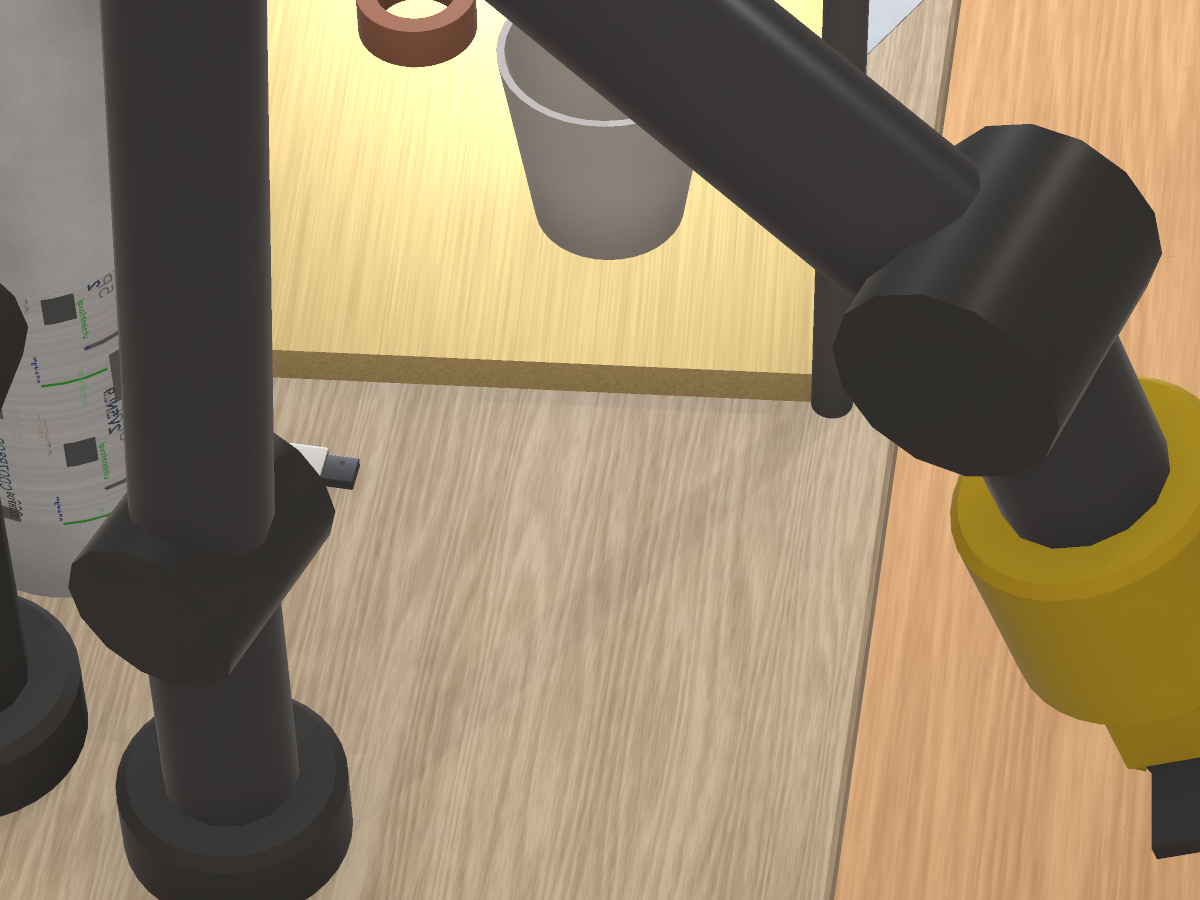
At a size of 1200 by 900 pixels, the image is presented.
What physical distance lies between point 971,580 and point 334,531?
103.9 cm

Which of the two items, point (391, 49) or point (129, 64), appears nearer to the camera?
point (129, 64)

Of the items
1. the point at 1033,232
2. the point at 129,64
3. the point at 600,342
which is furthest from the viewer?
the point at 600,342

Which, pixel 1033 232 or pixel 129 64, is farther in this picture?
pixel 129 64

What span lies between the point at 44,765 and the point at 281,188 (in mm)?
289

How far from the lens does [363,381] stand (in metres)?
1.653

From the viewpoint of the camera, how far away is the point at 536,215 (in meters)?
1.682

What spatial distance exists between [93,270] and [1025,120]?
145.5 cm

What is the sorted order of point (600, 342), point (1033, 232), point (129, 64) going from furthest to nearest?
point (600, 342)
point (129, 64)
point (1033, 232)

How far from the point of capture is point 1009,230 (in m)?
1.064

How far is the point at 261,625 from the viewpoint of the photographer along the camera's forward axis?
1.393m

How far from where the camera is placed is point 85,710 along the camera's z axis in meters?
1.536

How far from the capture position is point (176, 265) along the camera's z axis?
126.6cm

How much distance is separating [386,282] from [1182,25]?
1.341 metres

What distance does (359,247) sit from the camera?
1.679 meters

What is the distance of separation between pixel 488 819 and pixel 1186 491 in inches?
17.85

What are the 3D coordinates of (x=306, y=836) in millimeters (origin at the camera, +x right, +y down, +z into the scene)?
(-98, 129, 1472)

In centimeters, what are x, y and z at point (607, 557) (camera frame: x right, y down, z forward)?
(0.3, 3.9, 159.4)

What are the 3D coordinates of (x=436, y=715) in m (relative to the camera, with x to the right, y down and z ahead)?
(-0.057, 0.093, 1.548)

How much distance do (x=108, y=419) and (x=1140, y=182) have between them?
139.3 centimetres

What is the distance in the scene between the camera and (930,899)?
2442 millimetres

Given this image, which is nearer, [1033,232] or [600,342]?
[1033,232]

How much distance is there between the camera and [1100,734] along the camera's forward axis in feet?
8.256
